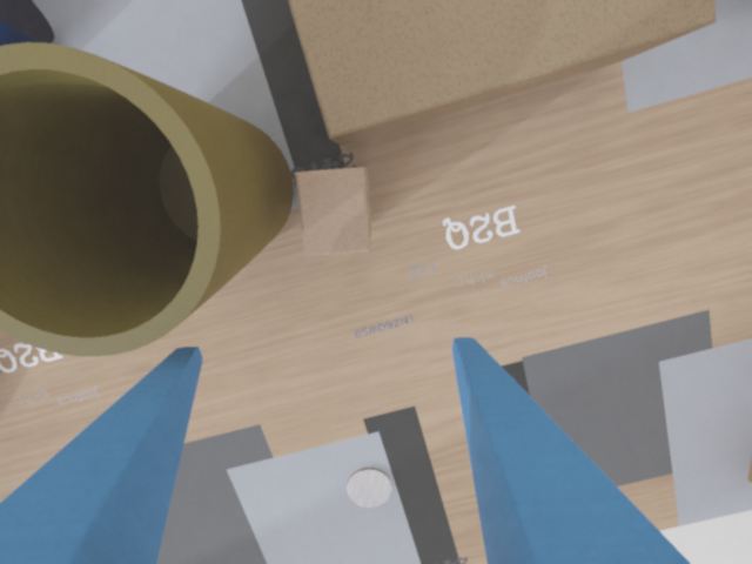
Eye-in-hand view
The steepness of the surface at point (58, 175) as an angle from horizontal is 89°.
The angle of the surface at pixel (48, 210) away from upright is 1°.
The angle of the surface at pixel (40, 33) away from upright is 0°.
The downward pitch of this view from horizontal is 75°.
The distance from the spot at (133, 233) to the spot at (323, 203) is 7.6 centimeters.
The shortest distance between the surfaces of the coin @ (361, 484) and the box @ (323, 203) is 12.0 centimeters.
